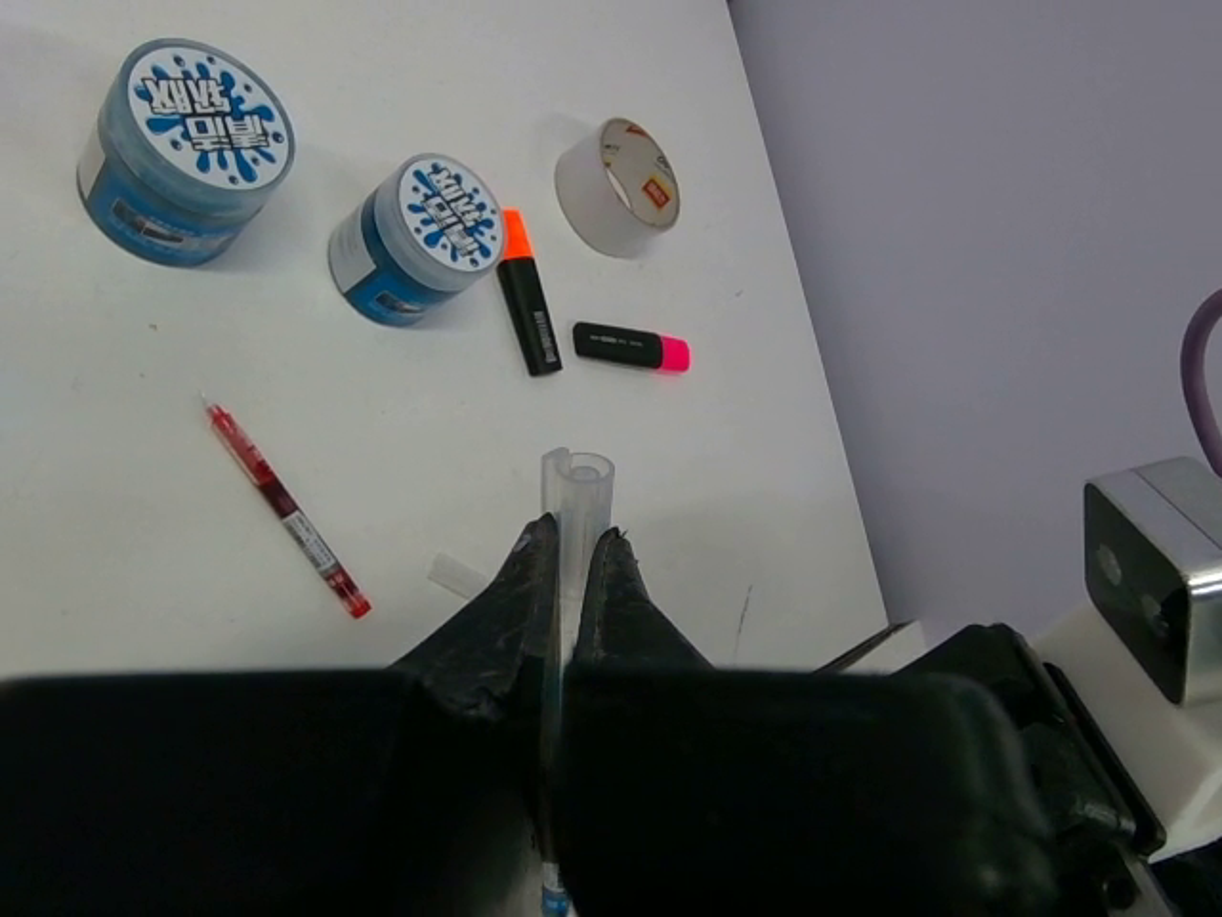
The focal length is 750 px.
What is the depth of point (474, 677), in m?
0.076
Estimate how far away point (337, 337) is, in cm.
38.1
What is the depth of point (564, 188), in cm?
52.2
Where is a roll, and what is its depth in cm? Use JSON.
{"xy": [186, 125], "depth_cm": 27.9}
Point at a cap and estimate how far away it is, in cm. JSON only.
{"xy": [575, 501], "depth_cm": 14.1}
